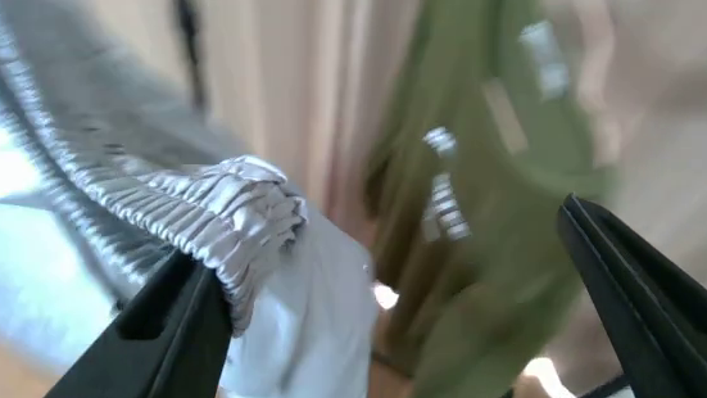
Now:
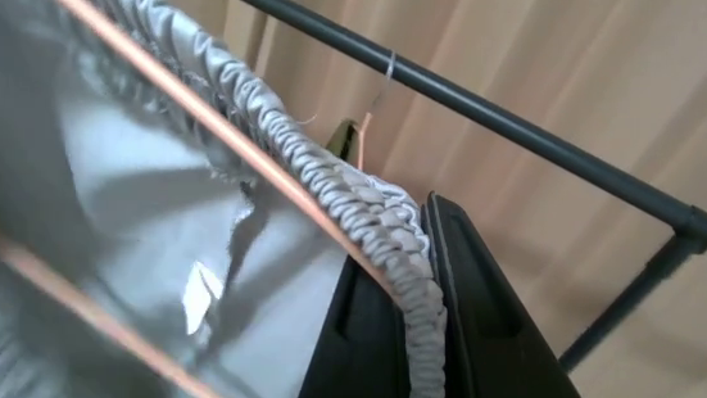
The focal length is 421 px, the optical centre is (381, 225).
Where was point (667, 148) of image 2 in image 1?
out of view
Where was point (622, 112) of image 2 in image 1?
out of view
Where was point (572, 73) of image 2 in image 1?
out of view
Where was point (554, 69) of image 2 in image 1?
out of view
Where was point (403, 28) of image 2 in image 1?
out of view
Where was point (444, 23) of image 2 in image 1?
out of view
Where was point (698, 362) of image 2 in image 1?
out of view
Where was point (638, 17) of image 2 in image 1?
out of view
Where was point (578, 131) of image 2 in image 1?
out of view
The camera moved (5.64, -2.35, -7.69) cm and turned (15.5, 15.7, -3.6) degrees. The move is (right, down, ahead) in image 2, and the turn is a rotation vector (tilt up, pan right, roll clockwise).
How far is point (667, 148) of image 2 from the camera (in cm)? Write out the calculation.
In image 1: out of view, so can't triangulate
Estimated depth ≈ 53.8 cm
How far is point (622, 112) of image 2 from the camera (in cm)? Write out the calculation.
In image 1: out of view, so can't triangulate
Estimated depth ≈ 52.8 cm
